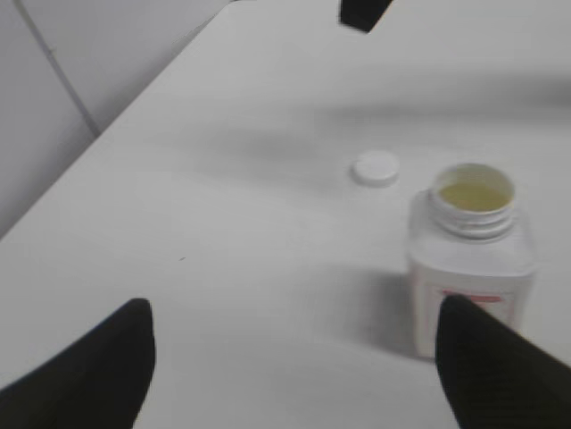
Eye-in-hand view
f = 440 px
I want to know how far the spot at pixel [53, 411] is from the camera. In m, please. Approx. 0.07 metres
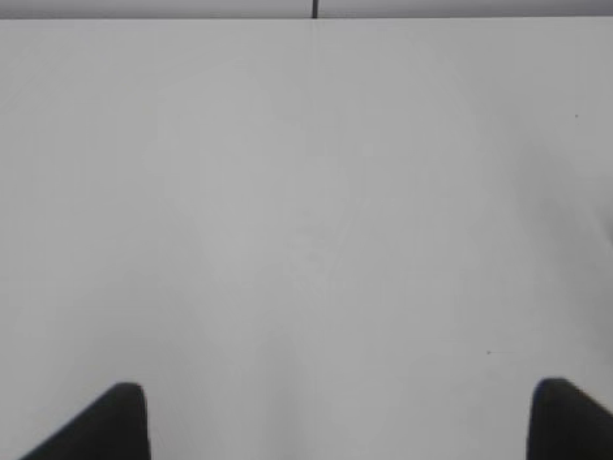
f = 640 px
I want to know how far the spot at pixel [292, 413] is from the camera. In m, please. Approx. 0.37 metres
